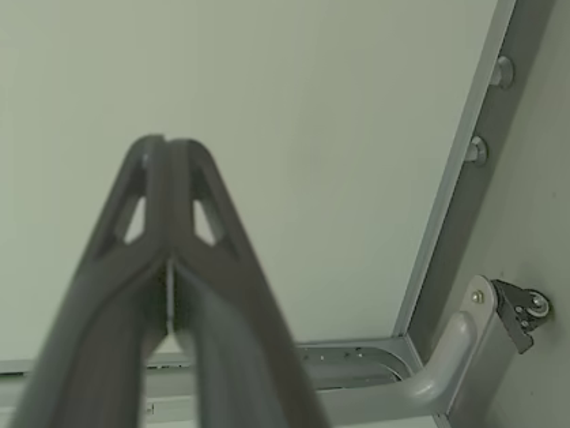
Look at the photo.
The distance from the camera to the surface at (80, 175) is 730 millimeters.
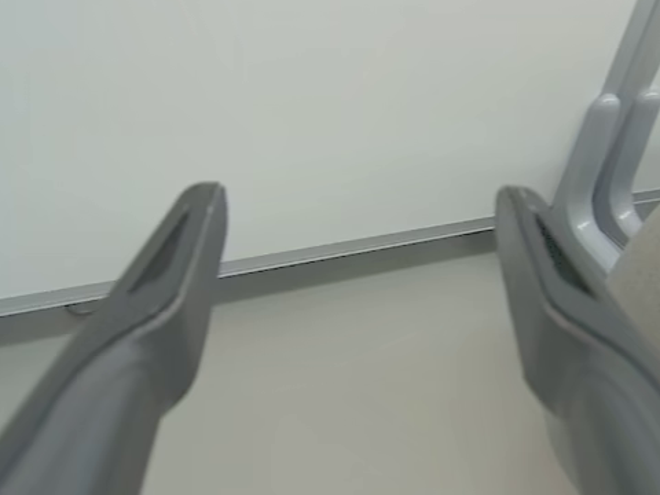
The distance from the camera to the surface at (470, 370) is 720 millimeters.
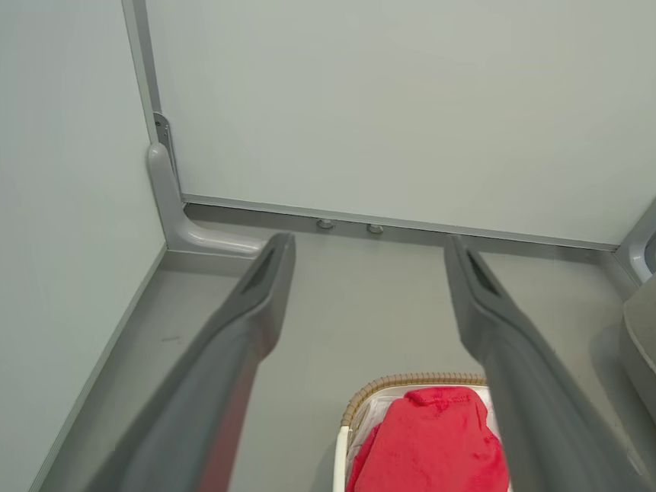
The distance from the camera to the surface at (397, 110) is 593 millimeters.
